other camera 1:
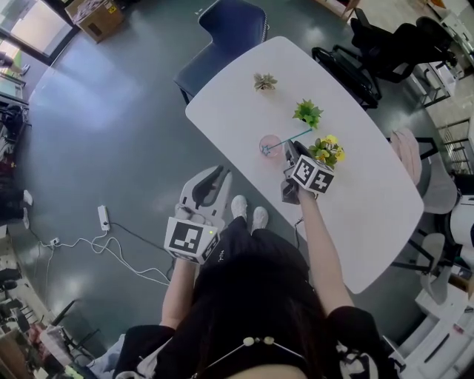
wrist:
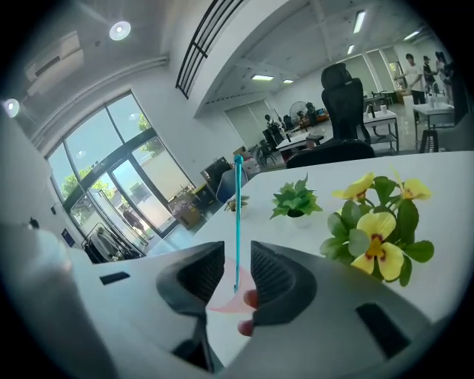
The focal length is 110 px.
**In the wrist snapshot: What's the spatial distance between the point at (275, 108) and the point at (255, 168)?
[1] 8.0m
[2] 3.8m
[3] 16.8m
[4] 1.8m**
2

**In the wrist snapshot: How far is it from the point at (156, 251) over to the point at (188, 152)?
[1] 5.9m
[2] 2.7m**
2

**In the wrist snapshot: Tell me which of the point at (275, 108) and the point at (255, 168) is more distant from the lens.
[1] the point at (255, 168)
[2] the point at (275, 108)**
2

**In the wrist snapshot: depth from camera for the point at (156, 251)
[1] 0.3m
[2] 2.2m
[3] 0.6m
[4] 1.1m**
2

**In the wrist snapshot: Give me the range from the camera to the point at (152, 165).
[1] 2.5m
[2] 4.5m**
1

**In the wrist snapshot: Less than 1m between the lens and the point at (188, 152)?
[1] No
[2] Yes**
1

